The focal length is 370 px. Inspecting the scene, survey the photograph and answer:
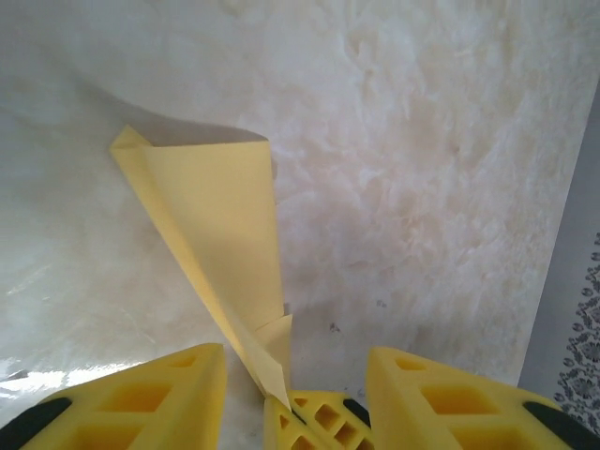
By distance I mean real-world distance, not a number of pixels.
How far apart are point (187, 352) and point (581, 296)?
706mm

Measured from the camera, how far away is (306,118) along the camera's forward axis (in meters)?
0.211

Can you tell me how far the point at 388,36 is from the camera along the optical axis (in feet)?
0.800

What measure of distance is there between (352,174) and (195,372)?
19.1 cm

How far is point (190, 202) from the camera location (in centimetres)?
17.1

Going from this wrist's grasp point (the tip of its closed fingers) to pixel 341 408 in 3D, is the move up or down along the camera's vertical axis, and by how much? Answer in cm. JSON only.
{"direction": "down", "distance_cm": 5.5}

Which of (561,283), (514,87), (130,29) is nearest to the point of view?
(130,29)

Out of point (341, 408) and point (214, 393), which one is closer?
point (214, 393)

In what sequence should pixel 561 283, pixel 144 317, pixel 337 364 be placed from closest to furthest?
pixel 144 317
pixel 337 364
pixel 561 283

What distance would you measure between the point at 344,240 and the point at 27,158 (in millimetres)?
180

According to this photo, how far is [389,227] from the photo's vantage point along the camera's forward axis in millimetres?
282

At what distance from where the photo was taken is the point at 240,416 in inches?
8.56

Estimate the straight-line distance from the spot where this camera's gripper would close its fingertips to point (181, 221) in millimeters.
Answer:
100

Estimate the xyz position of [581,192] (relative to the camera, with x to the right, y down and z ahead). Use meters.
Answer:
(0.478, -0.059, 0.605)

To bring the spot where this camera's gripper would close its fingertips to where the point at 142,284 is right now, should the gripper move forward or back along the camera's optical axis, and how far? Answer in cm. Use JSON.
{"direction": "forward", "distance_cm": 7.2}

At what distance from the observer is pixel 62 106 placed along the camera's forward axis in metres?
0.135

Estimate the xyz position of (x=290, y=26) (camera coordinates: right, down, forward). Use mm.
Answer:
(-2, -106, 193)

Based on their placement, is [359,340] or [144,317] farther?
[359,340]

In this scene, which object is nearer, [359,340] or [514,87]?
[359,340]

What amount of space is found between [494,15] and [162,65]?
12.63 inches

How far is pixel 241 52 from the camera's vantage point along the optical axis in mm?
178

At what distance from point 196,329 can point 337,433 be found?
0.087 metres

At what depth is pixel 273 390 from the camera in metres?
0.198

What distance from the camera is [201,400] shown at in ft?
0.237

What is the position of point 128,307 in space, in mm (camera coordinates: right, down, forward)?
(-74, 36, 164)

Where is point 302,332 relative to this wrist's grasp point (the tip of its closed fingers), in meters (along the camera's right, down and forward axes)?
(0.005, 0.033, 0.146)
